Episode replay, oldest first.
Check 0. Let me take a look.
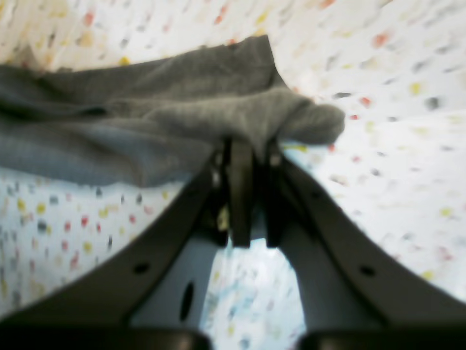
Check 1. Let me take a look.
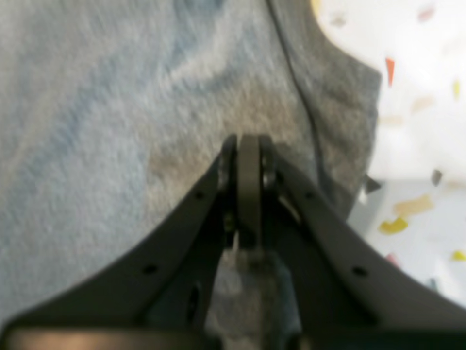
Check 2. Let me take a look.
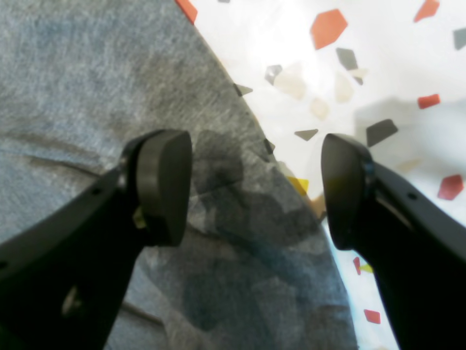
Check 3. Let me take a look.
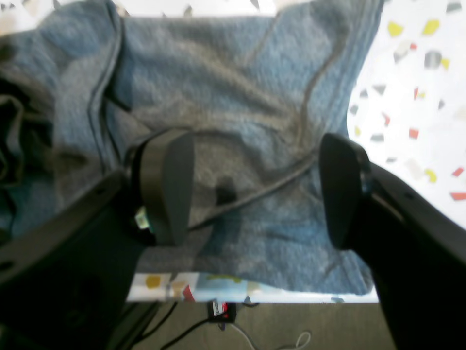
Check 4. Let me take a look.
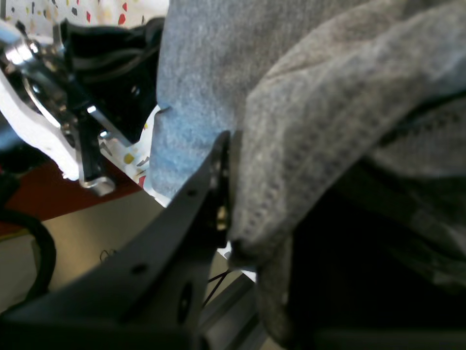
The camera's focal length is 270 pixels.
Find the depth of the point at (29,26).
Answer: 348 millimeters
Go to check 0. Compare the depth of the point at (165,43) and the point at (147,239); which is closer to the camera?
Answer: the point at (147,239)
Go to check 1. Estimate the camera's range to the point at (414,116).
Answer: 118 millimeters
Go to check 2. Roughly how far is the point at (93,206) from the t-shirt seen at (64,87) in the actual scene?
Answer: 97 millimeters
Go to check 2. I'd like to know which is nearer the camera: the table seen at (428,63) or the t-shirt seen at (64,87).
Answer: the table
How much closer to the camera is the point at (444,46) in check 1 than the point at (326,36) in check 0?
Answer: 153 millimeters
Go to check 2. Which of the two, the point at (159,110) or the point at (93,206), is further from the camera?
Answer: the point at (159,110)
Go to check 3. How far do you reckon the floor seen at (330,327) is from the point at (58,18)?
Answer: 1130 millimeters
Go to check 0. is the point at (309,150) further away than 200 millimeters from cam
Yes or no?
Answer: yes
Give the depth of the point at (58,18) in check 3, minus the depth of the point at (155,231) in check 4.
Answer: 138 millimeters
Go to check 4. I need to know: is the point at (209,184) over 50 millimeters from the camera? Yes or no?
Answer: yes
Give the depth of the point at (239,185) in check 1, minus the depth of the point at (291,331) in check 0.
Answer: -229 millimeters
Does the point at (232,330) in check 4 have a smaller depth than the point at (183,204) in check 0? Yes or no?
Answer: no
